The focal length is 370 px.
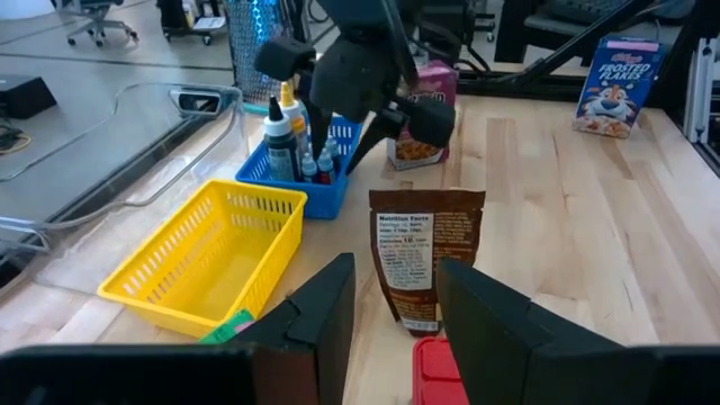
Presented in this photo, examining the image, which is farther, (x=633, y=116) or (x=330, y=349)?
(x=633, y=116)

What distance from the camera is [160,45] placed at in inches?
139.07

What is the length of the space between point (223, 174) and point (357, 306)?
0.900ft

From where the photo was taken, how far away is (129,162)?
0.481 meters

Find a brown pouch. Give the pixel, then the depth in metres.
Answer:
[422, 264], 0.269 metres

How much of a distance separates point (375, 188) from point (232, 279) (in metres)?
0.196

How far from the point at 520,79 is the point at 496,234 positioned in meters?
0.358

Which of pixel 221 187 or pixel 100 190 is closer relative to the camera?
pixel 221 187

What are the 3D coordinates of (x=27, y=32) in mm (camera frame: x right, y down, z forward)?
(-3544, -1836, 3820)

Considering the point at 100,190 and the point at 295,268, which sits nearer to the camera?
the point at 295,268

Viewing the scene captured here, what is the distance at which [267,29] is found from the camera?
54.6cm

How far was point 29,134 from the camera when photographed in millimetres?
2263

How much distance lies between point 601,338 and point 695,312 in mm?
343

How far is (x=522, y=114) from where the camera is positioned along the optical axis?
0.583 m

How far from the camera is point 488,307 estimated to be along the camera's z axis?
0.073m

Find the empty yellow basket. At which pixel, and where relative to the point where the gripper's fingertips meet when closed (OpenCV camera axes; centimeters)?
(208, 253), offset (-16.5, 2.9, 25.5)

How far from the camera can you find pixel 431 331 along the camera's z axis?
28.8 centimetres

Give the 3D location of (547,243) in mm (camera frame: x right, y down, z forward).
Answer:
(187, 38, 368)

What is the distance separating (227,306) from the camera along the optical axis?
321mm
